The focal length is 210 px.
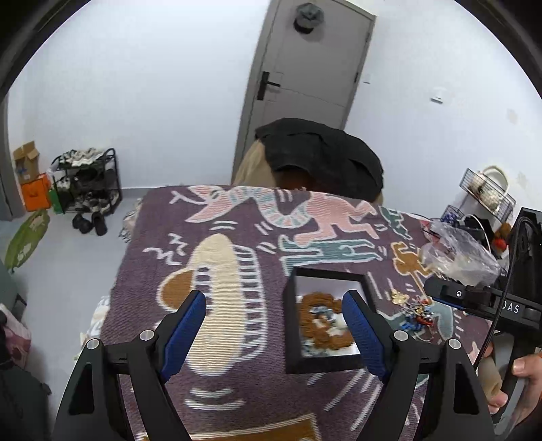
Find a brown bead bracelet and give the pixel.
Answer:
[313,327]

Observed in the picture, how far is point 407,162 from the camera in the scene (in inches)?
39.59

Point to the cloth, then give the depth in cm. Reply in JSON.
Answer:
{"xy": [236, 237], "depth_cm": 35.2}

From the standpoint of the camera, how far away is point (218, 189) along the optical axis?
0.410 m

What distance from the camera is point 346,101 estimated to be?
1424 mm

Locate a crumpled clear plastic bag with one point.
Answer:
(457, 254)

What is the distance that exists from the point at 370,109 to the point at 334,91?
1.138ft

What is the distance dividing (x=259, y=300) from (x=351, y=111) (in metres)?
1.793

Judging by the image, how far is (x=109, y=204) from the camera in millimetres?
1269

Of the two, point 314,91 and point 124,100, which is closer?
point 124,100

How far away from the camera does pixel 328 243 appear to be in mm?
393

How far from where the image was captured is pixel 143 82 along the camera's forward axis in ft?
3.155

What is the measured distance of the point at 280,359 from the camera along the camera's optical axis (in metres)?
0.208

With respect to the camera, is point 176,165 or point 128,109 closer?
point 128,109

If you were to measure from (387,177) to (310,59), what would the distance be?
105.1 cm

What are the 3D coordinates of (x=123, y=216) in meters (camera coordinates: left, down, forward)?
(1.188, -0.152, 1.346)

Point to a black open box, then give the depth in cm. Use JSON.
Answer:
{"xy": [325, 359], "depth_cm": 16.4}

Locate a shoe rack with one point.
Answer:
(88, 179)

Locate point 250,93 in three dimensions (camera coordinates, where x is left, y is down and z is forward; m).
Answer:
(0.160, -1.030, 1.254)

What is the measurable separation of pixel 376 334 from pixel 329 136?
27.46 inches

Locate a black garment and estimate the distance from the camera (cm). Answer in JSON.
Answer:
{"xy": [322, 156], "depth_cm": 63.6}

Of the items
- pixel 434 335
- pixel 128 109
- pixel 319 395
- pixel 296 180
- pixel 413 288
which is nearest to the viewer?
pixel 319 395

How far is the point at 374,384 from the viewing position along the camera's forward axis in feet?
0.624
